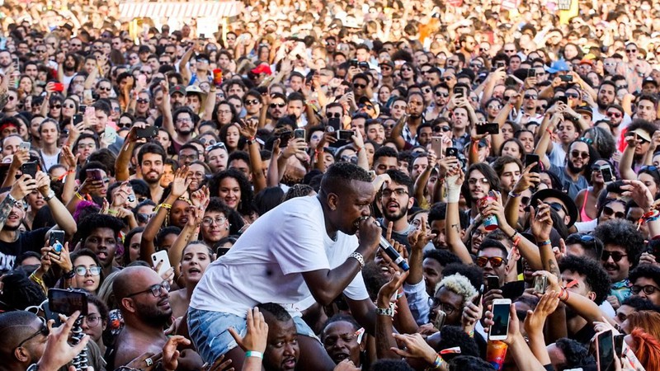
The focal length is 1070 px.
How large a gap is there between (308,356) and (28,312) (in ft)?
4.40

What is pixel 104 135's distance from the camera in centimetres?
1177

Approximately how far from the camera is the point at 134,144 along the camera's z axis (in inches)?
400

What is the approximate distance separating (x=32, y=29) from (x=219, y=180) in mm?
13079

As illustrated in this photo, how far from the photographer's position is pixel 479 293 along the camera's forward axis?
6.01 metres

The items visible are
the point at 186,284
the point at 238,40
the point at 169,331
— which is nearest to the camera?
the point at 169,331

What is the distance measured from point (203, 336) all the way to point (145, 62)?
1284 centimetres

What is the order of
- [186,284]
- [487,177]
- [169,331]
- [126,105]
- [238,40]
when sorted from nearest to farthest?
[169,331] → [186,284] → [487,177] → [126,105] → [238,40]

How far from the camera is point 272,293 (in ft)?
16.5

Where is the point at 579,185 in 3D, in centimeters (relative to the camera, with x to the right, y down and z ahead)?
(238, 0, 1016)

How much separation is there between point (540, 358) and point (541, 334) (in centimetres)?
11

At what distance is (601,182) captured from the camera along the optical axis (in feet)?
30.7

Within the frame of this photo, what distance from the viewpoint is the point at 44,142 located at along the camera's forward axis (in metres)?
11.3

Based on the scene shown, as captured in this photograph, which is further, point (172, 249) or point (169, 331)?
point (172, 249)

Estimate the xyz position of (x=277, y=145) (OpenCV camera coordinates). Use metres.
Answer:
(-0.47, -0.36, 9.57)

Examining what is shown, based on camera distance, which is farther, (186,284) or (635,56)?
(635,56)

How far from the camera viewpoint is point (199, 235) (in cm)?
833

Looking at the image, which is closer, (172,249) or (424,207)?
(172,249)

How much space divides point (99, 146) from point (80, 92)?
3.53m

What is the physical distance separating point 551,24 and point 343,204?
49.9ft

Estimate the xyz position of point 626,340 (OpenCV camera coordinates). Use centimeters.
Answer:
(141, 73, 505)

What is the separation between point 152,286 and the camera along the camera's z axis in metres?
5.75

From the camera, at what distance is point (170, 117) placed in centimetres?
1268
